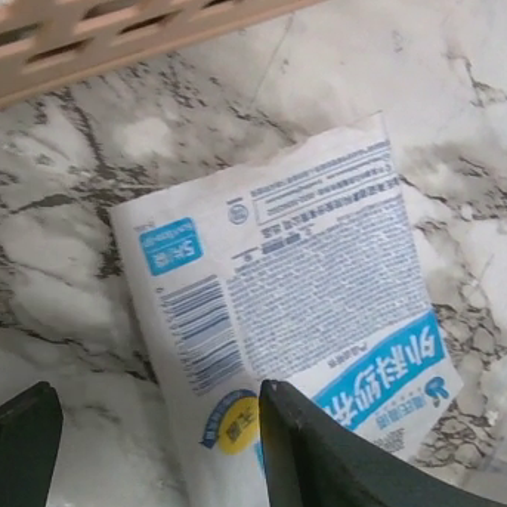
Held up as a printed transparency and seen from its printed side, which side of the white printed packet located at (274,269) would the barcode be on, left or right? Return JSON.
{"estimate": "left"}
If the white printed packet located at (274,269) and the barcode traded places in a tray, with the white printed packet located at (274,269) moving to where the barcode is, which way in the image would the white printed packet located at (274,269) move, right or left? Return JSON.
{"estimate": "left"}
